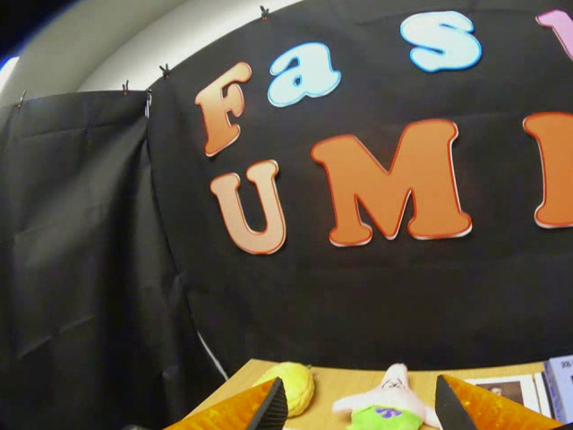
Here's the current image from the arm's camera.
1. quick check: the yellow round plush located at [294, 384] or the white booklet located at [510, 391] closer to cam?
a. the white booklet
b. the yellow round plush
a. the white booklet
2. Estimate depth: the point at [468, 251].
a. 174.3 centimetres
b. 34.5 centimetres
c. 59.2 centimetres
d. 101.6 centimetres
c. 59.2 centimetres
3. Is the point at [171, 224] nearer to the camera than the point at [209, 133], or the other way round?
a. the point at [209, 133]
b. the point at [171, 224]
a. the point at [209, 133]
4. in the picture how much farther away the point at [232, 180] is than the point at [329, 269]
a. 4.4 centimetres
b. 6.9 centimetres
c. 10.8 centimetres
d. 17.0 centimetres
d. 17.0 centimetres
